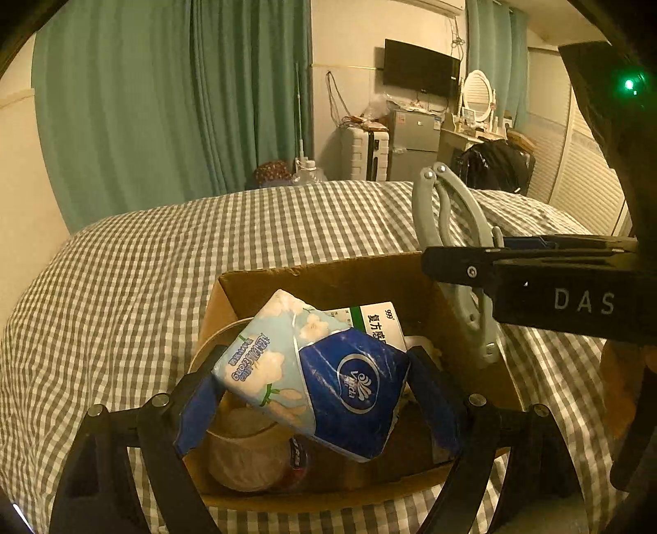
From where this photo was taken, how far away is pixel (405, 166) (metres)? Approximately 1.878 m.
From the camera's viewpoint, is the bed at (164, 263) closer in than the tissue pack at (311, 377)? No.
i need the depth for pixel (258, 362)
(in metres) Approximately 0.096 m.
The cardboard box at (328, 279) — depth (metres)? Approximately 0.222 m.
